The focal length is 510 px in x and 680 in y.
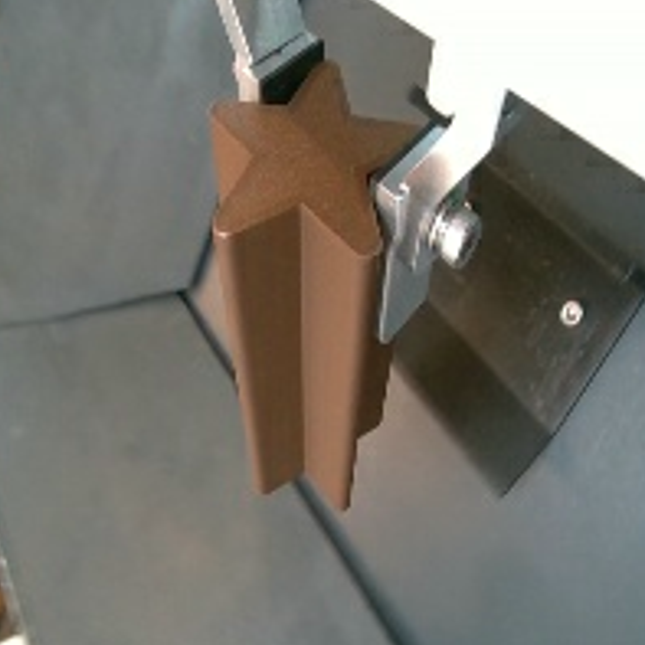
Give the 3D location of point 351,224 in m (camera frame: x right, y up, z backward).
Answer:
(0.006, 0.015, -0.109)

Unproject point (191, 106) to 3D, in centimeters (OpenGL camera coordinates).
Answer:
(-10.6, 13.1, -41.7)

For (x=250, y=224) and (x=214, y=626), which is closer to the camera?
(x=250, y=224)

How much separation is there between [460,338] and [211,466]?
0.686 ft

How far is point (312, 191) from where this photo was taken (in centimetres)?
11.4

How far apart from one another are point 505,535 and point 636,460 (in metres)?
0.077

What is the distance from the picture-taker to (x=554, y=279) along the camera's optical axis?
27.6 cm

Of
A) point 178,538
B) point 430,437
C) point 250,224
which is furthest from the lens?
point 178,538

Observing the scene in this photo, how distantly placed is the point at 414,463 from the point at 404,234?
0.241 metres

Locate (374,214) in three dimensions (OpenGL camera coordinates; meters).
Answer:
(0.011, 0.018, -0.112)

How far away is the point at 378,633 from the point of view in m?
0.335

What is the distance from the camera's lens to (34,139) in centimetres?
43.1

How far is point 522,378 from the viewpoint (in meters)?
0.285

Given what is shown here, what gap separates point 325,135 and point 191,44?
31.8cm

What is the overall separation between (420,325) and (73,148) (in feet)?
1.040

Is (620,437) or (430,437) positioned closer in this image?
(620,437)

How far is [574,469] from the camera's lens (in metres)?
0.275

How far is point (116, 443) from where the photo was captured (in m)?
0.418

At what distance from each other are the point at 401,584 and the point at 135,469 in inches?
8.58

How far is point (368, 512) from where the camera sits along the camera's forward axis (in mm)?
356

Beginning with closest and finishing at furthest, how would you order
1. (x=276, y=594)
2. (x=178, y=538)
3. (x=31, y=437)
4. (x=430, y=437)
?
(x=430, y=437)
(x=276, y=594)
(x=178, y=538)
(x=31, y=437)

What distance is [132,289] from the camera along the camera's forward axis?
472 mm

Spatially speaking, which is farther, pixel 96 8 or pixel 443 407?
pixel 96 8
